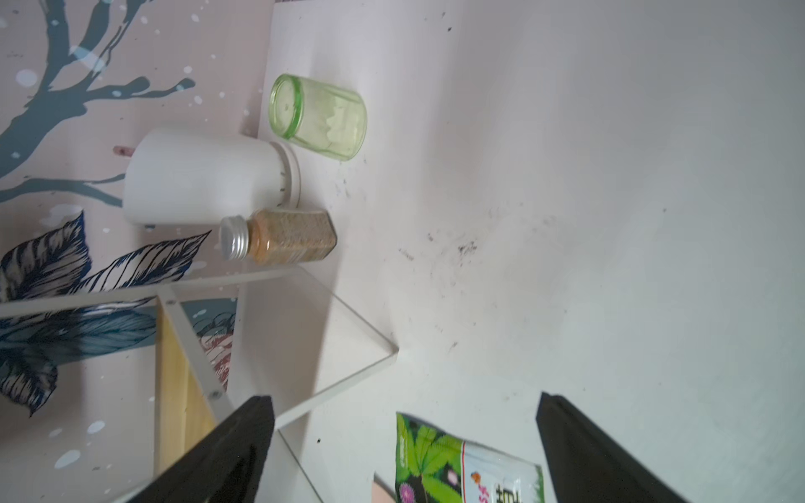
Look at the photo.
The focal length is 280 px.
Question: Turn the image upside down: which of the green jar or the bottle at 287,237 would now appear higher?
A. the green jar
B. the bottle
Answer: B.

Question: Which of the bottle at 287,237 or the green jar would a wiper moving upward from the image's bottom border reach sooner?
A. the bottle
B. the green jar
Answer: A.

